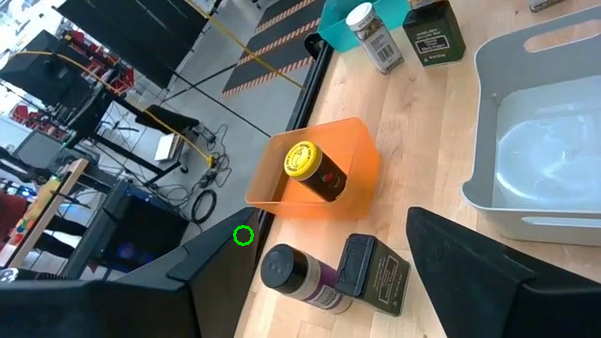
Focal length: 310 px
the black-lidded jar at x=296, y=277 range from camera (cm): 28
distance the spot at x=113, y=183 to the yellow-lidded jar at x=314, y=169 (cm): 252
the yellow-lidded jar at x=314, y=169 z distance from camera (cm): 35
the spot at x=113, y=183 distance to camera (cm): 237
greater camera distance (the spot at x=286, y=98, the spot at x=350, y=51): spot at x=286, y=98
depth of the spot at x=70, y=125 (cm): 235
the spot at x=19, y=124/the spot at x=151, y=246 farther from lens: spot at x=19, y=124
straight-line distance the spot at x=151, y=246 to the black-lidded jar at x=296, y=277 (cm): 226
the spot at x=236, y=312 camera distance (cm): 9
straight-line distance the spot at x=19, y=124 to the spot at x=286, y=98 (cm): 300
